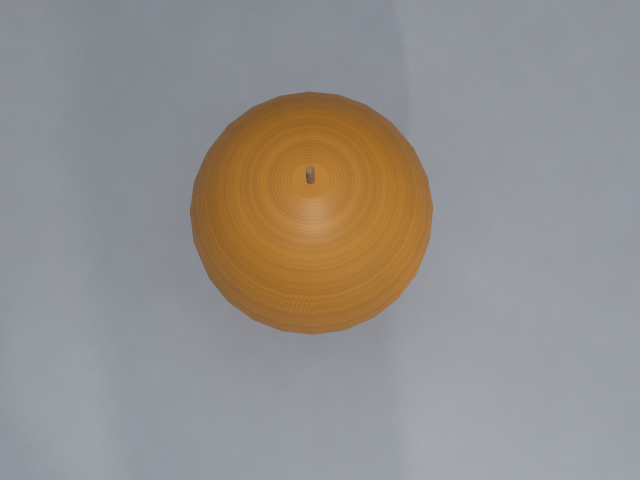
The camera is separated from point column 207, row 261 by 415 millimetres.
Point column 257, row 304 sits 409 millimetres from the camera.
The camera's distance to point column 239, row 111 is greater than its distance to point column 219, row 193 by 72 millimetres.
